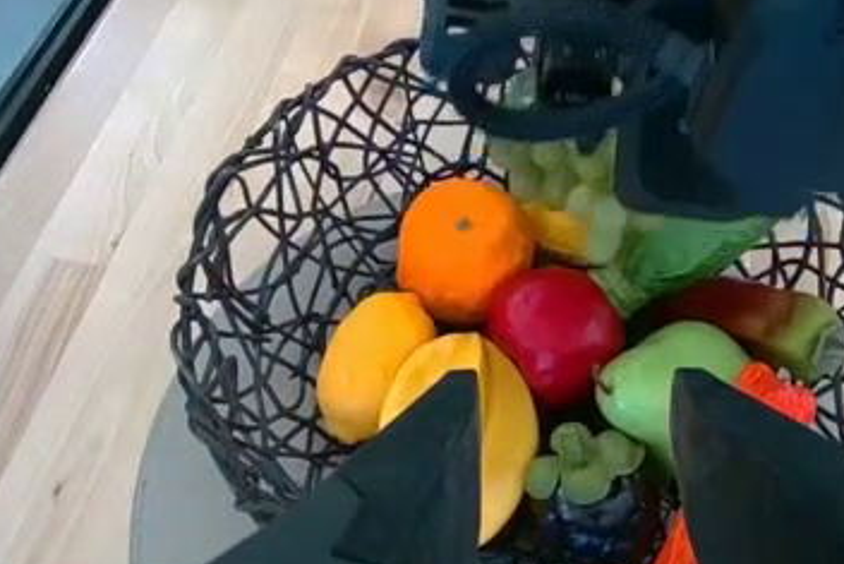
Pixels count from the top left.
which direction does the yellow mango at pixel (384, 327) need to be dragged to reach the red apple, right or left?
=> right
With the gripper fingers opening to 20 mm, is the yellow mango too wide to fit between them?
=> yes
